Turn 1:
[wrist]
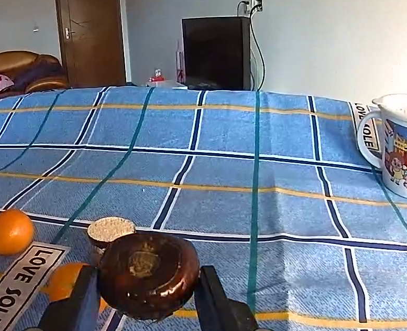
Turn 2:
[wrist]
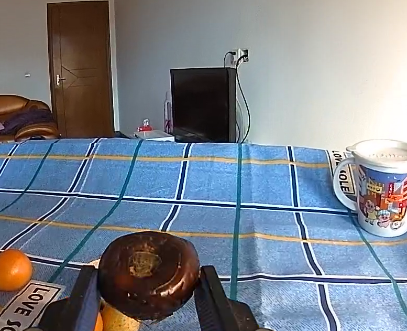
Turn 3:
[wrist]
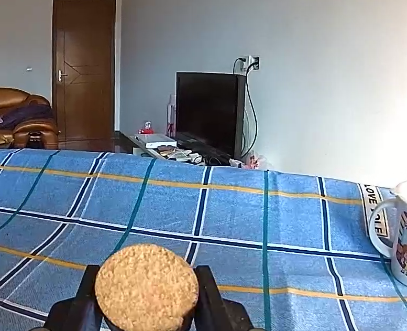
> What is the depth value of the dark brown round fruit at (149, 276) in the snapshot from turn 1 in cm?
10.2
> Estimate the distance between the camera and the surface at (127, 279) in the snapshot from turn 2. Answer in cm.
10.3
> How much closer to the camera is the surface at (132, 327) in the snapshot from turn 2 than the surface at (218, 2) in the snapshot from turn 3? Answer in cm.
176.6
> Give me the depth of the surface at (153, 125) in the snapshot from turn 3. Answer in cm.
320.9
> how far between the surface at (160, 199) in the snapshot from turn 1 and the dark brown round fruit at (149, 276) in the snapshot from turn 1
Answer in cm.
19.9
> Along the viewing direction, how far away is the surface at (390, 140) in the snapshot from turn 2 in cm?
37.8
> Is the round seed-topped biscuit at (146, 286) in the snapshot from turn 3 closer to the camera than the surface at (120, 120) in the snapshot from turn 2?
Yes.
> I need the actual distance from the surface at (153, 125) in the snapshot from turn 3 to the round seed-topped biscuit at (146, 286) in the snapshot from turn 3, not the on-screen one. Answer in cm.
318.1
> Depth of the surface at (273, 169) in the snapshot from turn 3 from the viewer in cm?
162.7
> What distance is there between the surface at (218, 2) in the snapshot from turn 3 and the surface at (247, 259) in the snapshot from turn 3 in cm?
200.5
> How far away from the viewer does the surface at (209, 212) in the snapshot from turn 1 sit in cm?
27.8
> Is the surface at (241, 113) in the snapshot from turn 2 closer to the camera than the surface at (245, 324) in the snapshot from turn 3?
No.
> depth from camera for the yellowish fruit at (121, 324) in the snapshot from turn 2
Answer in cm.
18.3
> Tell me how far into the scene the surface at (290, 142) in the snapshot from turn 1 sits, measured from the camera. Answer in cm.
39.5
